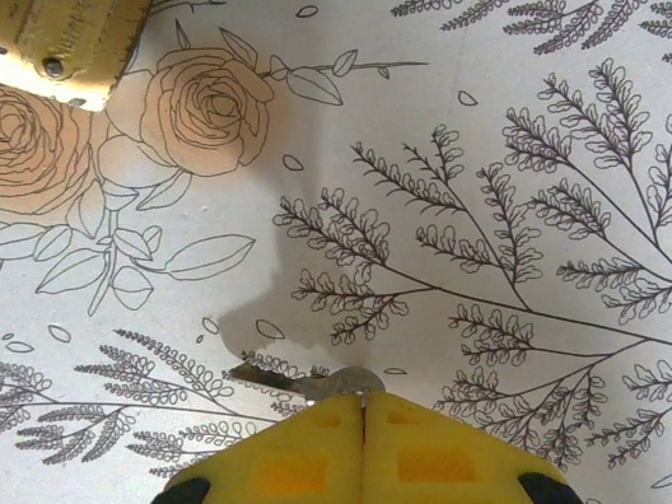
* **the flowered desk at (556, 181) → the padlock at (54, 5) length:** 98 millimetres
* **sensor-to-padlock at (54, 5) distance:** 81 millimetres
* **the small silvery key at (316, 379) depth:** 113 millimetres
* **the flowered desk at (556, 181) depth from viewpoint:** 100 millimetres
* **Euclidean the small silvery key at (316, 379)–point (553, 411):** 54 millimetres
* **viewer distance to point (413, 223):** 104 millimetres
* **Euclidean point (471, 250)–point (578, 346):** 33 millimetres
